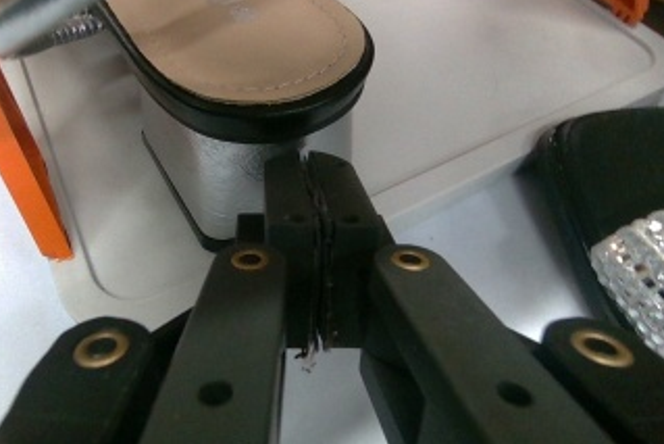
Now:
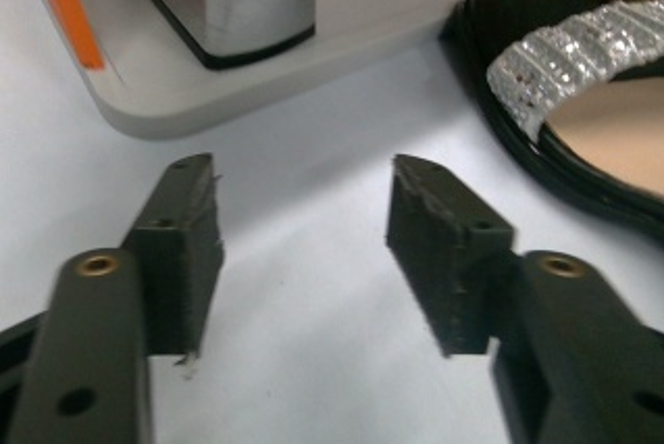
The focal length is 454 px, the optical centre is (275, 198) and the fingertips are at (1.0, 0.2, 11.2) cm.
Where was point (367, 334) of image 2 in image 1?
out of view
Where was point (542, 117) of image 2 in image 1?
out of view
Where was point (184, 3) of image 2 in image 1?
[177, 170]
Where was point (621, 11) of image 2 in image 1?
out of view
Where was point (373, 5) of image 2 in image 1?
[429, 136]
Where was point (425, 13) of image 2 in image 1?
[499, 148]
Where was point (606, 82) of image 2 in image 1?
out of view
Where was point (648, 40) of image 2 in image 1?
out of view
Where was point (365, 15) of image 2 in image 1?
[418, 153]
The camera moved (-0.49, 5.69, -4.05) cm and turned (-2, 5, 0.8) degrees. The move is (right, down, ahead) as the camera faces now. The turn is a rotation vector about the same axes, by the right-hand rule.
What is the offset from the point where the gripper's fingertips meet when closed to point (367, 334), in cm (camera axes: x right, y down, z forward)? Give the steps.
Match in image 1: out of view, so can't triangulate
Estimated depth ≈ 13.1 cm
Right of the camera = (x - centre x) × depth / focal length = (367 - 275) × 13.1 / 454 = 2.7 cm
Down from the camera = (y - centre y) × depth / focal length = (334 - 198) × 13.1 / 454 = 3.9 cm
From the fingertips = (right, down, depth) - fingertips = (2.7, 3.9, 13.1) - (1.0, 0.2, 11.2) = (1.7, 3.7, 1.9) cm
Would the fingertips close on that exact spot? no
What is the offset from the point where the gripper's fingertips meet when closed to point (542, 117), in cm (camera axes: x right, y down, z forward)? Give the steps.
Match in image 1: out of view, so can't triangulate
Estimated depth ≈ 15.1 cm
Right of the camera = (x - centre x) × depth / focal length = (542 - 275) × 15.1 / 454 = 8.9 cm
Down from the camera = (y - centre y) × depth / focal length = (117 - 198) × 15.1 / 454 = -2.7 cm
From the fingertips = (right, down, depth) - fingertips = (8.9, -2.7, 15.1) - (1.0, 0.2, 11.2) = (7.9, -2.9, 3.9) cm
Would the fingertips close on that exact spot? no
